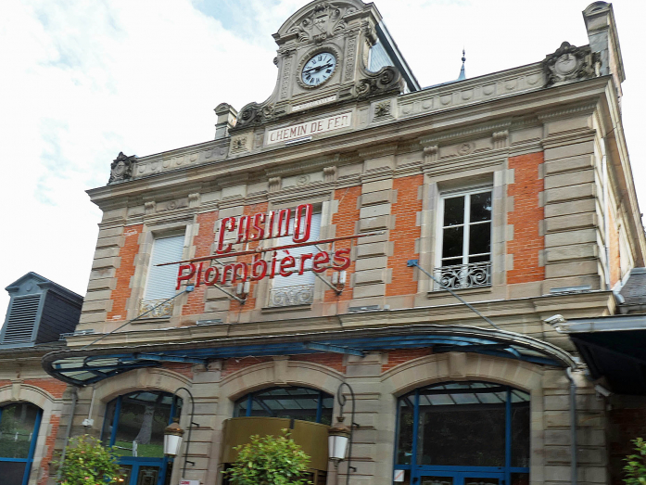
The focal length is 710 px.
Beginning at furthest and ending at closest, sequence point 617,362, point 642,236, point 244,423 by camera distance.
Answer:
point 642,236 → point 244,423 → point 617,362

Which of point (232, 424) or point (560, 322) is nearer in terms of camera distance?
point (560, 322)

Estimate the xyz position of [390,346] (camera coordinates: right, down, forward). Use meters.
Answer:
(1.10, 1.68, 11.52)

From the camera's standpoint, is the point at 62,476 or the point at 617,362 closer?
the point at 617,362

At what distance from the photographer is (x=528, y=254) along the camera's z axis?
1155 centimetres

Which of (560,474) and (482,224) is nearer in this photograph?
(560,474)

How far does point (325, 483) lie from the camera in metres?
11.6

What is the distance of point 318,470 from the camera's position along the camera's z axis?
11.6 meters

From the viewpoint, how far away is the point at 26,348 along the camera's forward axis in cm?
1681

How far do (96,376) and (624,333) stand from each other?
10.6 m

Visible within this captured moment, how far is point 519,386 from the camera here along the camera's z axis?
10694 millimetres

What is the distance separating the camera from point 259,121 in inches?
621

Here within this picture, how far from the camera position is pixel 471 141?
13.0 meters

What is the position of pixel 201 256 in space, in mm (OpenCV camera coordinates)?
(-2571, 295, 15044)

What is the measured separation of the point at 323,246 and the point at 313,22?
226 inches

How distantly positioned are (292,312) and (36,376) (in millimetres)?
6971

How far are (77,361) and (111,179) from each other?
5.17 metres

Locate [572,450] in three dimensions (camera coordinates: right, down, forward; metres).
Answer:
(3.45, 2.87, 9.81)

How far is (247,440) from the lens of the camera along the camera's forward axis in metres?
11.8

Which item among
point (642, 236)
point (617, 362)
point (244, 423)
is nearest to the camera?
point (617, 362)

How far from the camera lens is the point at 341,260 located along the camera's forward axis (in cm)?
1281

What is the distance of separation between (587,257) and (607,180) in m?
2.77

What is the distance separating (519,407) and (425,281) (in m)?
2.63
